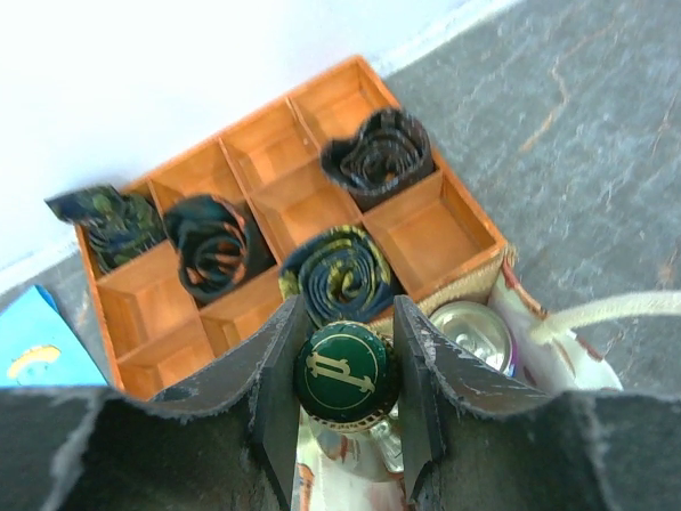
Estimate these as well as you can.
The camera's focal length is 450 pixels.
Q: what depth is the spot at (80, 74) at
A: 37.4 centimeters
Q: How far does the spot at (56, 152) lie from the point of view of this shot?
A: 41.7 centimeters
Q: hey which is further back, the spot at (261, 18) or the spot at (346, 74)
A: The spot at (346, 74)
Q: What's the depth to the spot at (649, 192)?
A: 38.7 centimeters
